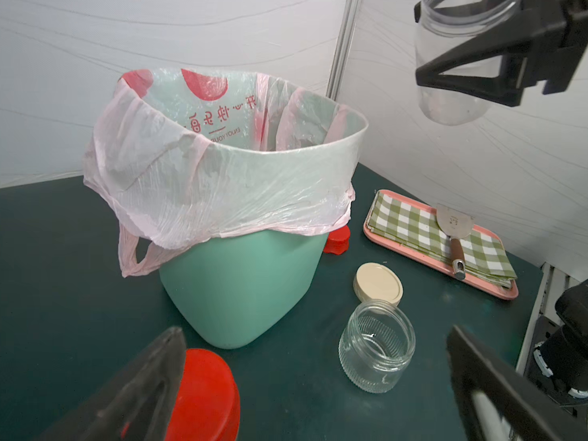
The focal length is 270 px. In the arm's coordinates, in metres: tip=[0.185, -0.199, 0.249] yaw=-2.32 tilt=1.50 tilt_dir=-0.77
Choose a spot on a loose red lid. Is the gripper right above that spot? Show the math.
Loose red lid: at (337, 239)
Going straight down, the gripper lands: below the picture
Offset right in the picture ~ 0.084 m
Offset up in the picture ~ 0.315 m
Picture right, in the arm's axes = (cos(yaw), sin(yaw)) = (cos(-2.32), sin(-2.32)) = (-0.681, -0.732)
Picture up, in the arm's axes = (-sin(yaw), cos(yaw)) = (0.732, -0.681)
Move = offset right * picture right + offset up * picture up = 0.084 * (-0.681, -0.732) + 0.315 * (0.732, -0.681) = (0.173, -0.276) m
Target = tip + move = (0.185, -0.199) + (0.173, -0.276) = (0.358, -0.475) m
Distance to move = sqrt(0.173**2 + (-0.276)**2) = 0.326 m
Lined up (within 0.02 m)? 0.326 >= 0.02, so no
